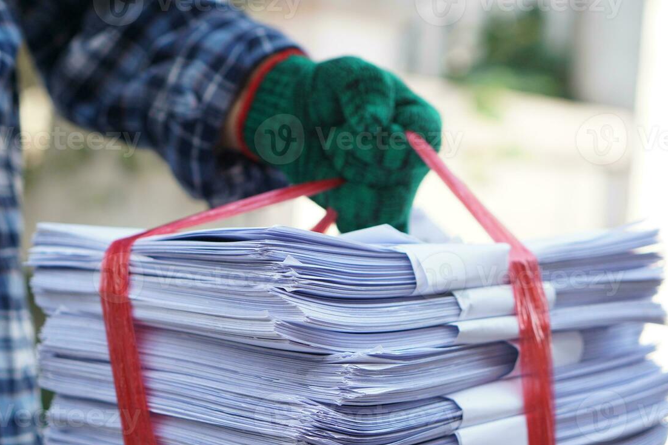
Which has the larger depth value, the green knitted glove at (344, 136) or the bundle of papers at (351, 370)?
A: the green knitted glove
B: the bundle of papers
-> A
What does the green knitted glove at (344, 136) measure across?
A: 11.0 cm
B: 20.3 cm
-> A
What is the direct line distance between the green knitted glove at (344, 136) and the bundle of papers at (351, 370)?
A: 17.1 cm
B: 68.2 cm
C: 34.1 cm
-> A
